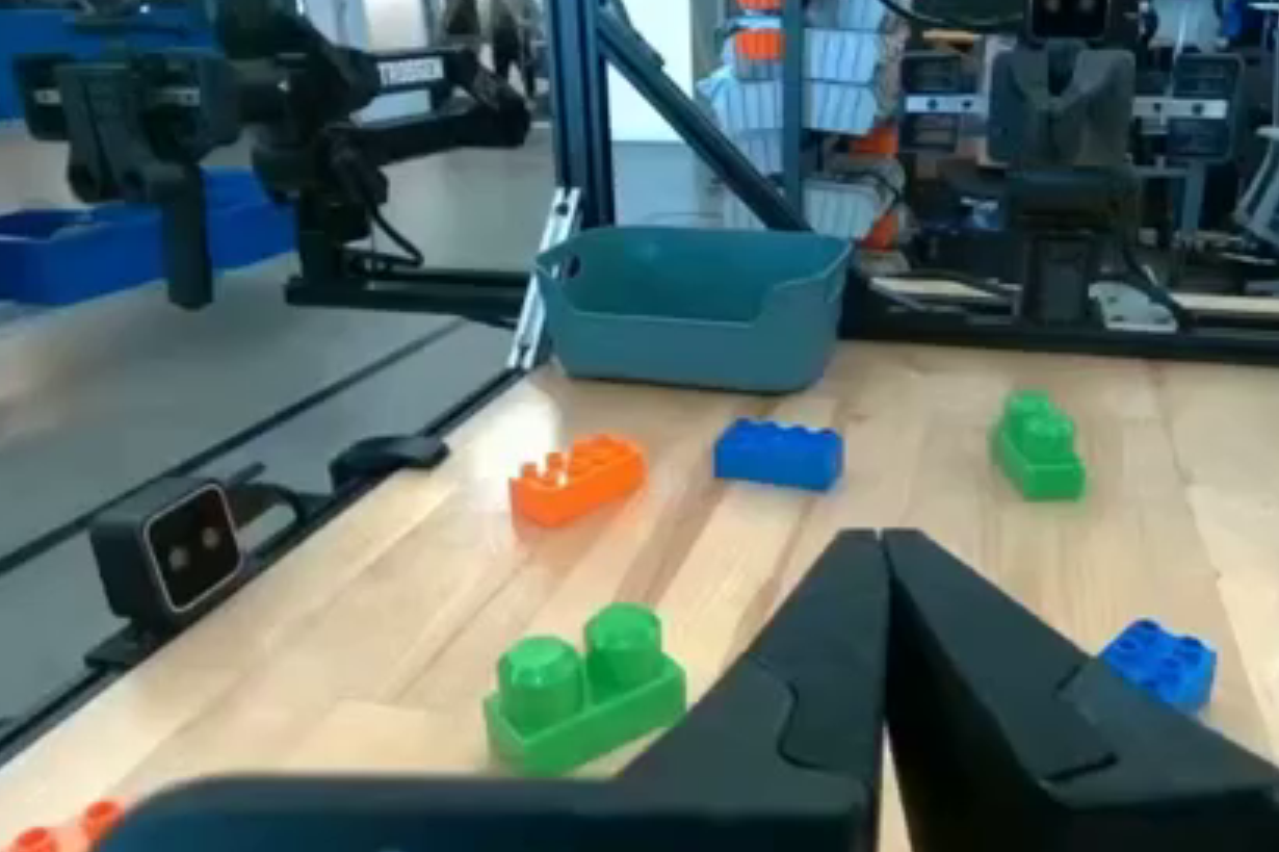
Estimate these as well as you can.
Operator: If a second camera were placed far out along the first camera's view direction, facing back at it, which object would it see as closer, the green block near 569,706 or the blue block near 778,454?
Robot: the blue block
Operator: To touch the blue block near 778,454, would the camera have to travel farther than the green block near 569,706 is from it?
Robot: yes
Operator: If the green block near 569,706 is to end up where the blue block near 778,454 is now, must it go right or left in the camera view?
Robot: right
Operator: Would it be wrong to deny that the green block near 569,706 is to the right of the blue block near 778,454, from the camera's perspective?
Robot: no
